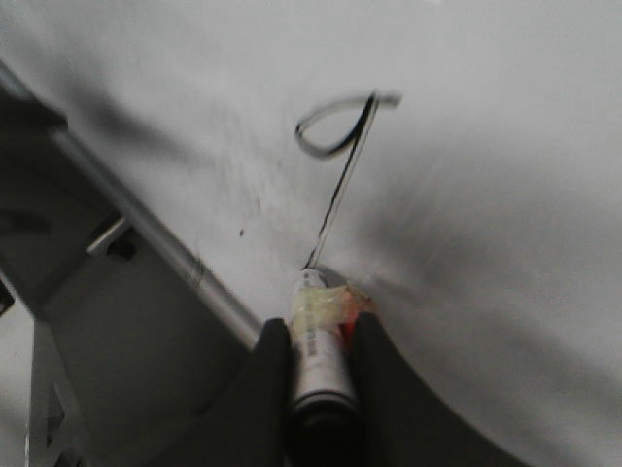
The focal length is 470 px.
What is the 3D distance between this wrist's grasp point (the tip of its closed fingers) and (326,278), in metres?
0.091

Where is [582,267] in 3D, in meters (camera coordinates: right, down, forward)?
(0.082, 0.013, 0.147)

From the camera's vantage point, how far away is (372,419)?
75 mm

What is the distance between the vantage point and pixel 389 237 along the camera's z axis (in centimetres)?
18.2

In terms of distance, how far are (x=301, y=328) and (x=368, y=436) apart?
0.043m

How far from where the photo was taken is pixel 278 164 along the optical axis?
7.87 inches

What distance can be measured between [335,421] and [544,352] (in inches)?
4.27

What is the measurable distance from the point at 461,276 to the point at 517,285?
19mm

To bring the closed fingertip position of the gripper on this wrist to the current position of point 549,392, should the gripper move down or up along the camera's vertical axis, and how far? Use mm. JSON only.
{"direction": "down", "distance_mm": 27}

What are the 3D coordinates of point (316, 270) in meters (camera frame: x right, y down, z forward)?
(0.001, 0.021, 0.206)

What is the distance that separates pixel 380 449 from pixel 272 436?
0.016m

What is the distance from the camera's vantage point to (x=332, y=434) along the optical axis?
3.42 inches

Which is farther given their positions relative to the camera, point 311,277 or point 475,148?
point 311,277

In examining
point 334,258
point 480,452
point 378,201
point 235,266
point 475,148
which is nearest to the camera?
point 480,452

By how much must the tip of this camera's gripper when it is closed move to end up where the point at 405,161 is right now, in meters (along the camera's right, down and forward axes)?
(0.031, -0.053, 0.049)

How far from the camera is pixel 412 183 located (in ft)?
0.554

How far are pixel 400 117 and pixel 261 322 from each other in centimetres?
13.8

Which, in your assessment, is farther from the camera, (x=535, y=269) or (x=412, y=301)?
(x=412, y=301)

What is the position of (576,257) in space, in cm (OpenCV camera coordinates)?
(8.0, 1.0, 14.7)

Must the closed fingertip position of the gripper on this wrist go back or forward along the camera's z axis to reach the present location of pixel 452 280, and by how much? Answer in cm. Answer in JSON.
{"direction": "forward", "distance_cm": 5.7}

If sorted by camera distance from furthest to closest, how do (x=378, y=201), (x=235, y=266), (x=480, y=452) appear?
(x=235, y=266) → (x=378, y=201) → (x=480, y=452)

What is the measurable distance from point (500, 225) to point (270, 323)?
0.089m

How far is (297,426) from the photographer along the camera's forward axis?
87mm

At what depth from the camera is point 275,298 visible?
0.775ft

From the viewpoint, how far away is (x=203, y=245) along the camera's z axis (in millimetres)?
262

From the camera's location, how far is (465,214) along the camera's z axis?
0.163 m
